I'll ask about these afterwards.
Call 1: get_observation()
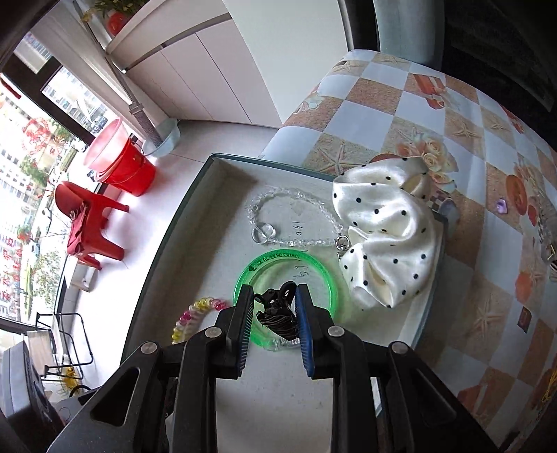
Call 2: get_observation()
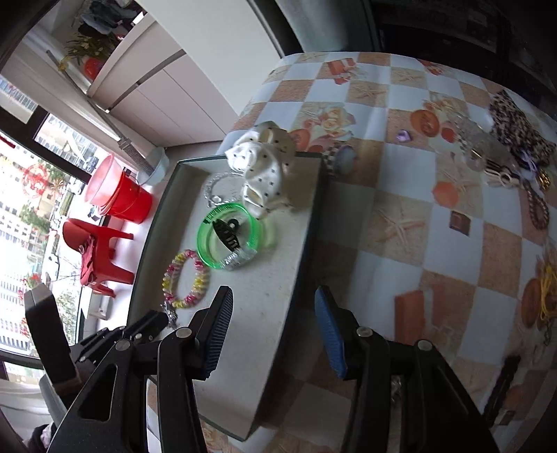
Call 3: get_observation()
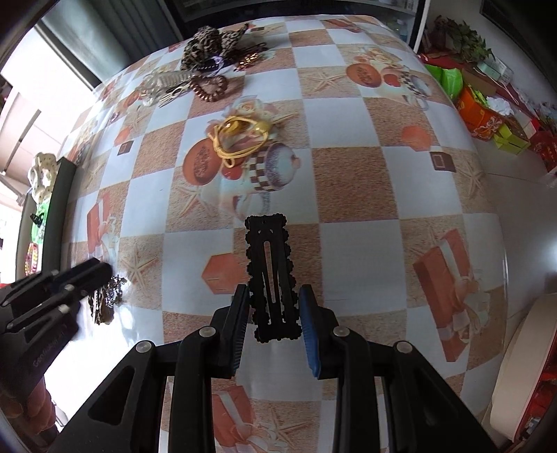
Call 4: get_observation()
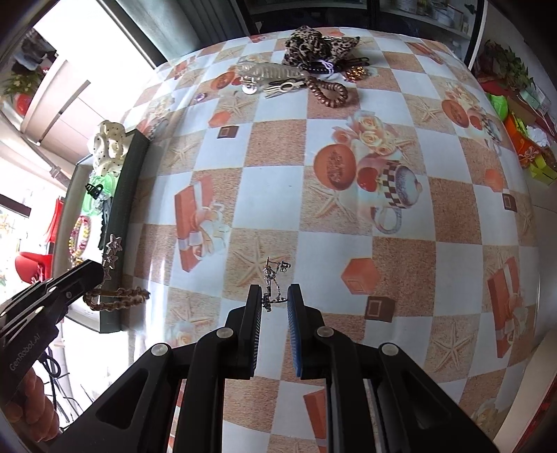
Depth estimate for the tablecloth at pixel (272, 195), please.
It's 20.0 cm away.
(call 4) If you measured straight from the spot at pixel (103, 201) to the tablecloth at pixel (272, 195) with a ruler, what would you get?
That's roughly 27.5 cm.
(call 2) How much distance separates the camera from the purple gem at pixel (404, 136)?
Maybe 19.6 cm.
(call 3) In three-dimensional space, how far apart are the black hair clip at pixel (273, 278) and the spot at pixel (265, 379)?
The distance is about 7.8 cm.
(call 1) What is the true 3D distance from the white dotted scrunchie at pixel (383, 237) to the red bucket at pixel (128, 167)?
approx 136.3 cm
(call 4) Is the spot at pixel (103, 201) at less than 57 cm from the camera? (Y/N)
Y
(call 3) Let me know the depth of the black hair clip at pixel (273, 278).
I'd estimate 12.5 cm.
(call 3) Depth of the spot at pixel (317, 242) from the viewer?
Approximately 14.9 cm.
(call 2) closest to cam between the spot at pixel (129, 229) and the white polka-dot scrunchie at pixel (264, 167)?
The white polka-dot scrunchie at pixel (264, 167) is nearer the lens.
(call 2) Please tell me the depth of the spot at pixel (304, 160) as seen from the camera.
About 20.2 cm from the camera.
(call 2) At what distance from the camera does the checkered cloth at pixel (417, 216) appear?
It's roughly 16.9 cm from the lens.
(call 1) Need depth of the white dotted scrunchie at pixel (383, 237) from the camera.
It's 8.8 cm away.
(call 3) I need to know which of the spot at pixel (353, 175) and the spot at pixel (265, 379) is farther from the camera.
Looks like the spot at pixel (353, 175).
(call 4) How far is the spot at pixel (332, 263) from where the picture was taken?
That's 17.2 cm.
